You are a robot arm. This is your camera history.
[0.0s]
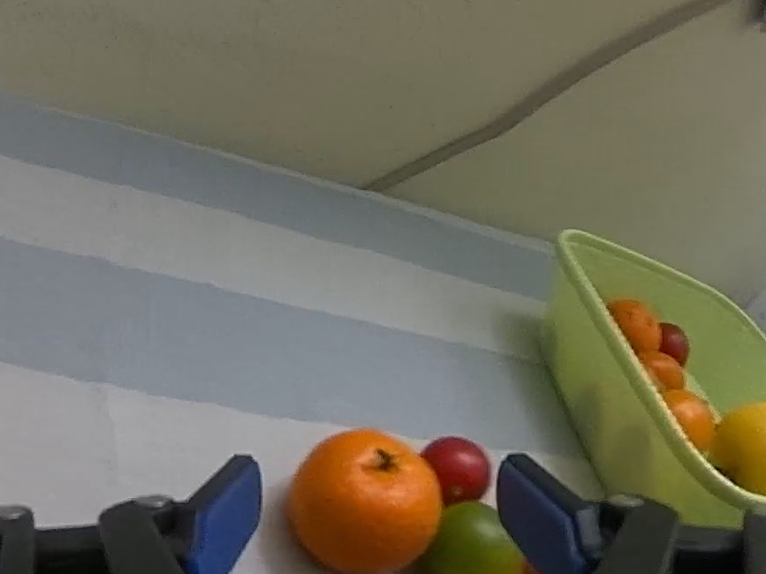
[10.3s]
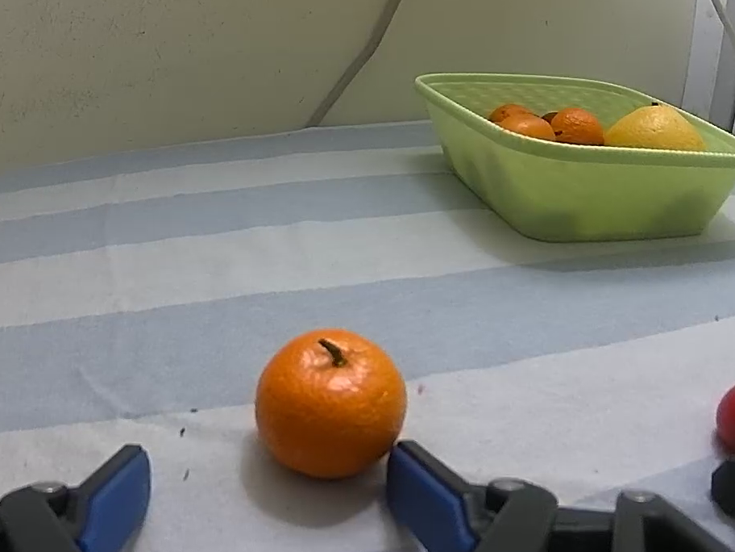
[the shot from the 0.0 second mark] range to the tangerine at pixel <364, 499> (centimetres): 17
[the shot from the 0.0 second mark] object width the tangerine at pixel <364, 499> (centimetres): 4
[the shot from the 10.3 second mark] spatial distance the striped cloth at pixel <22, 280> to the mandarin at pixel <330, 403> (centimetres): 18
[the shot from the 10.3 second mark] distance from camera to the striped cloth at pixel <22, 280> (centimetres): 27
